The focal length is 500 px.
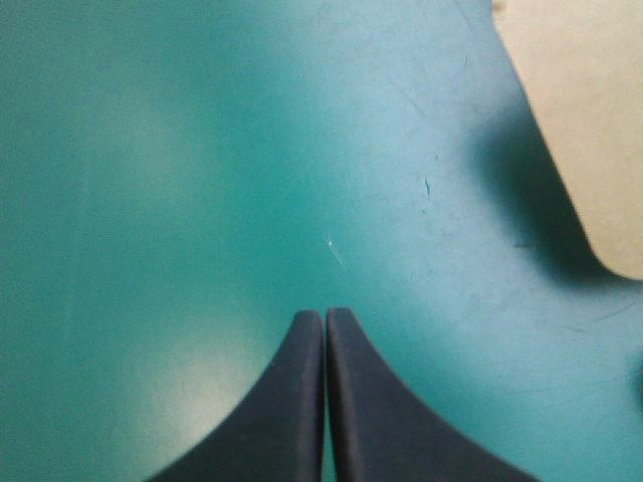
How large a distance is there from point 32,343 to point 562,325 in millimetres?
266

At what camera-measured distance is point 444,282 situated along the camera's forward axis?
0.24m

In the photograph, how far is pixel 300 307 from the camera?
0.818 ft

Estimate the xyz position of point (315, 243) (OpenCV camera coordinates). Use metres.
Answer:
(-0.001, 0.014, 0.256)

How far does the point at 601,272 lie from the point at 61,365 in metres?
0.27

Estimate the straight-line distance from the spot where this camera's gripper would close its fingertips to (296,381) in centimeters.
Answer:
3.6

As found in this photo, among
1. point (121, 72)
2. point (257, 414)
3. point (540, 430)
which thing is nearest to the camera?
point (257, 414)

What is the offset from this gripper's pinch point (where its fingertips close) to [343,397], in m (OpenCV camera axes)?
(0.002, -0.003, -0.040)

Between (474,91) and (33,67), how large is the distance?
0.27 m

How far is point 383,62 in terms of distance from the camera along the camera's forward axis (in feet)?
0.91

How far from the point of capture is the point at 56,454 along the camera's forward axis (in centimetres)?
25.1

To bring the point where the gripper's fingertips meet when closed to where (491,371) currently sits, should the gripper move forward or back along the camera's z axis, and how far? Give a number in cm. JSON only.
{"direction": "forward", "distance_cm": 10.6}

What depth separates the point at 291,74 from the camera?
284 mm

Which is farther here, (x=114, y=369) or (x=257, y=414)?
(x=114, y=369)

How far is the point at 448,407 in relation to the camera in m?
0.23

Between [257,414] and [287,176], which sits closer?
[257,414]

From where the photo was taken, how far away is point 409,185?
0.839 ft

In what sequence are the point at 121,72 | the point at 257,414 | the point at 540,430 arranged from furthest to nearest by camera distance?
1. the point at 121,72
2. the point at 540,430
3. the point at 257,414

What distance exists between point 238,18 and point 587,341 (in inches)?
9.98

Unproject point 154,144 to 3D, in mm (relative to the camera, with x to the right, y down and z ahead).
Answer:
(-94, -42, 287)

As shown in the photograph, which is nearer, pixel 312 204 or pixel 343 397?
pixel 343 397

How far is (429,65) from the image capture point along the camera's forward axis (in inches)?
10.66

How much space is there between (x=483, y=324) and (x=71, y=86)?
271mm

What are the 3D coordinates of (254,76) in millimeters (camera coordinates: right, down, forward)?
(-36, -81, 288)

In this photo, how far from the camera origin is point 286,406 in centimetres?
7.7

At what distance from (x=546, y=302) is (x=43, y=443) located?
0.838 feet

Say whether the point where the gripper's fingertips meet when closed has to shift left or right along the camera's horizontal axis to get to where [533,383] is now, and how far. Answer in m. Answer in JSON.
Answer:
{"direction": "right", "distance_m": 0.094}
